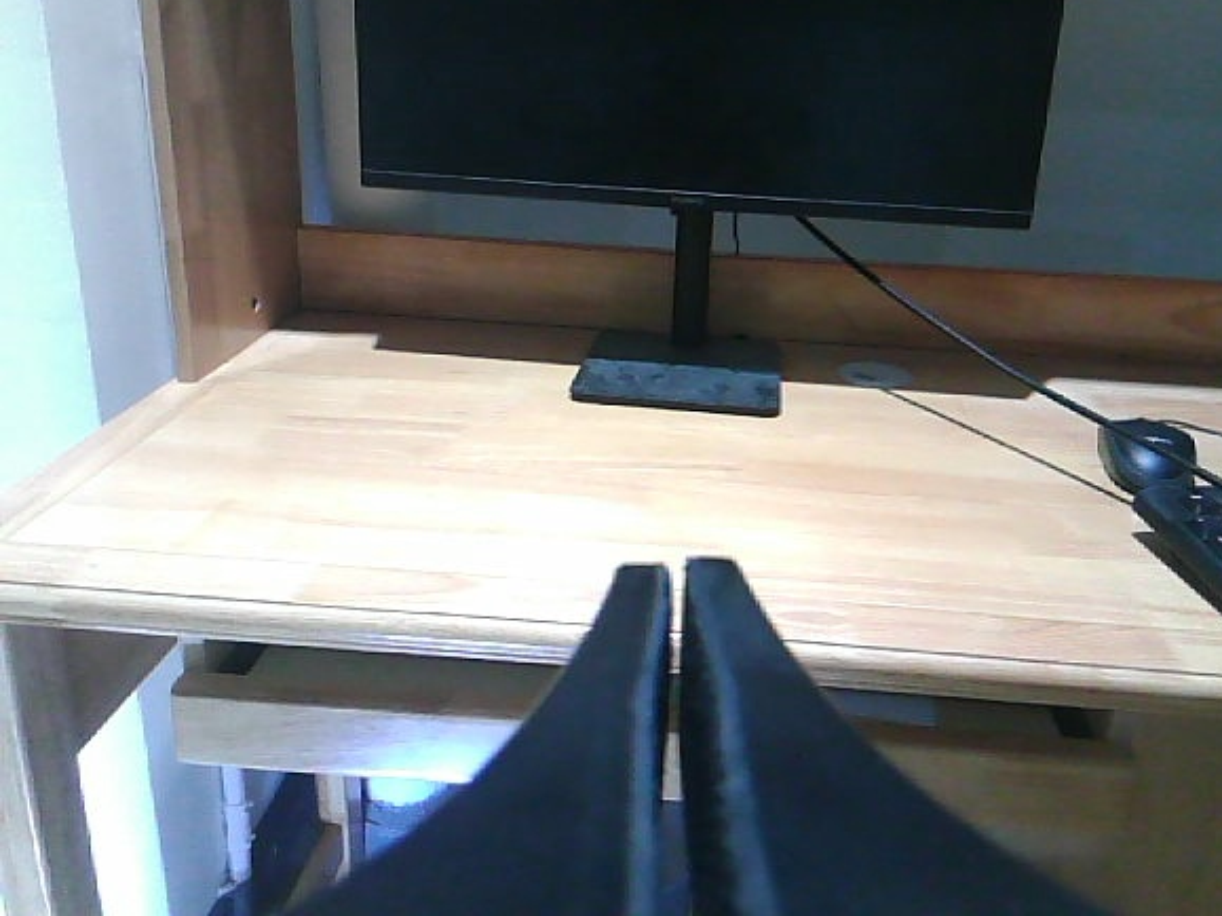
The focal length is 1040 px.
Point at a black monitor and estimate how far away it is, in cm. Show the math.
Position in the image: (705, 51)
Opposite edges: (361, 158), (1039, 158)
Span in the image = 1039 - 361 = 678 px
Physical span ≈ 55.7 cm
Distance = focal length × physical span / span in the image = 1040 × 55.7 / 678 = 85.4 cm
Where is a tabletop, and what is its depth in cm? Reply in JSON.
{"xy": [423, 473], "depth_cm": 70.3}
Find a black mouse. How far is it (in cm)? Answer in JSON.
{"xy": [1147, 452], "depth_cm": 76.0}
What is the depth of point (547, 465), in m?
0.729
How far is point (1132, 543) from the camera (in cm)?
67.8
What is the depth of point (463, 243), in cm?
100.6
